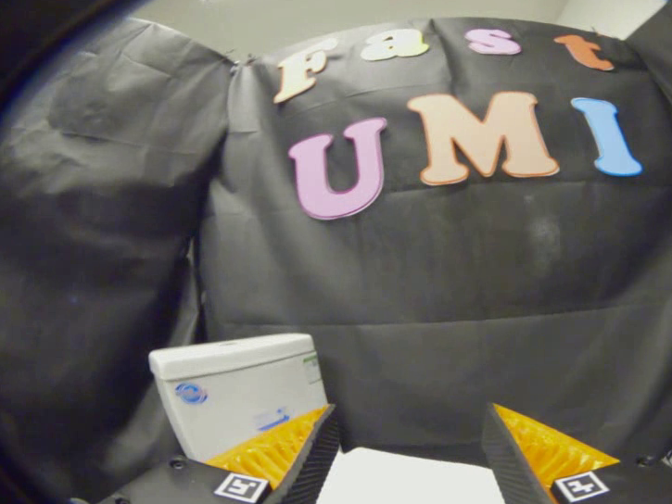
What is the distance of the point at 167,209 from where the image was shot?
76.6cm

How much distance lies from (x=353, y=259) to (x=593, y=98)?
0.856 m

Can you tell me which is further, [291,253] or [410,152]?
[291,253]

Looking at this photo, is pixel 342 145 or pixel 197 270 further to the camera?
pixel 197 270

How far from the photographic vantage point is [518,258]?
57.2 cm

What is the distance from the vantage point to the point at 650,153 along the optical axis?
43.6cm

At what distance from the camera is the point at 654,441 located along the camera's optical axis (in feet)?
1.005

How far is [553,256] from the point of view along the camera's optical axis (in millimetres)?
539

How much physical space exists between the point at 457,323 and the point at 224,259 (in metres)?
0.684

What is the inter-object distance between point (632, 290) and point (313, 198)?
2.805 ft

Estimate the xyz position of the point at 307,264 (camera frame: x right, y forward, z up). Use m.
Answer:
(-0.076, 0.789, -0.035)

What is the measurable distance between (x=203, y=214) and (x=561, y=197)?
3.304 feet

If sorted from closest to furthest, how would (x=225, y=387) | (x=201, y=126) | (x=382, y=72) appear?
(x=225, y=387) < (x=382, y=72) < (x=201, y=126)

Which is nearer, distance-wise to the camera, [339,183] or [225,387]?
[225,387]

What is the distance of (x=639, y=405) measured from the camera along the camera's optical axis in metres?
0.374

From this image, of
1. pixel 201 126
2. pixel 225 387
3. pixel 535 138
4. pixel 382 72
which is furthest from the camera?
pixel 201 126

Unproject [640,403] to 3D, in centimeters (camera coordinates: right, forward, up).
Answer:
(75.1, 37.3, -42.7)

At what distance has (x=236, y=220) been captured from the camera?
2.917 ft

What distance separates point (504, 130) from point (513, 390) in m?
0.719

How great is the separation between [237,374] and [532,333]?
604 mm

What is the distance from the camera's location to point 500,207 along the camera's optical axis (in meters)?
0.595

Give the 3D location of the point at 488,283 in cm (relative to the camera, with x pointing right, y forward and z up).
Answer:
(32.9, 59.5, -7.5)

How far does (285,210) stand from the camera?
83.9 centimetres
